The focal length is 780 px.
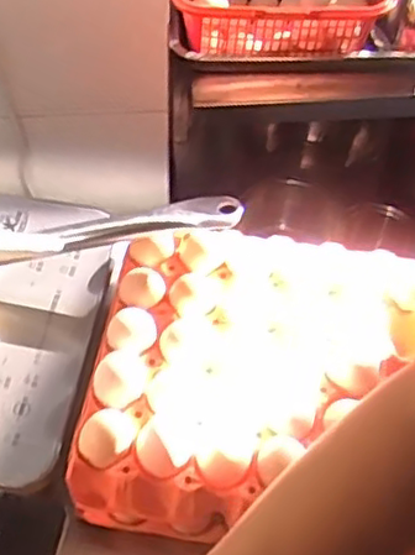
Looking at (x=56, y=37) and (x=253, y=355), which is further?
(x=56, y=37)

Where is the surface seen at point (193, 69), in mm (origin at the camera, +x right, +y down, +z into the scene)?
(-20, -287, 1055)

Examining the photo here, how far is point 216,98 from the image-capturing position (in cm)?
106.4

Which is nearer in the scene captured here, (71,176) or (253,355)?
(253,355)

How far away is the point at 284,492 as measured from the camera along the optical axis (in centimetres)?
47.1

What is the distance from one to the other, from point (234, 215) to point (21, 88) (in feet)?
1.386

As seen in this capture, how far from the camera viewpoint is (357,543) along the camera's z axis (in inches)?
17.67

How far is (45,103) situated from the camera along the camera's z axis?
100.7 cm

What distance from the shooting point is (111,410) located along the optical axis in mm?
644

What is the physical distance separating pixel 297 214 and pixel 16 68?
2.459ft

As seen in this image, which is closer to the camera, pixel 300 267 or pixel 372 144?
pixel 300 267

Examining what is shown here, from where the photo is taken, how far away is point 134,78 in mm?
1006

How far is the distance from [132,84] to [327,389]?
52.5 cm

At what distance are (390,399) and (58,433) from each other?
1.089ft

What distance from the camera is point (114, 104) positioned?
3.381ft

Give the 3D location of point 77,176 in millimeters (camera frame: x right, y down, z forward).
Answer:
(-193, -150, 1136)

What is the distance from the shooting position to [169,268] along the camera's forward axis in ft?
2.429

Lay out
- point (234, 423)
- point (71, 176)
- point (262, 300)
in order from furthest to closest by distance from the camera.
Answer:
point (71, 176) → point (262, 300) → point (234, 423)

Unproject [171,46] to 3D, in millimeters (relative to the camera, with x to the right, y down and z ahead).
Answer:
(-48, -302, 992)

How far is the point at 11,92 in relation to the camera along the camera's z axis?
0.983 metres

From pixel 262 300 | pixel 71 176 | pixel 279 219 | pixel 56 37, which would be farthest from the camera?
pixel 279 219

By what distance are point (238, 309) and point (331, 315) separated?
0.086 metres

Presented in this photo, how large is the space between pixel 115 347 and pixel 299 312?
17.4cm
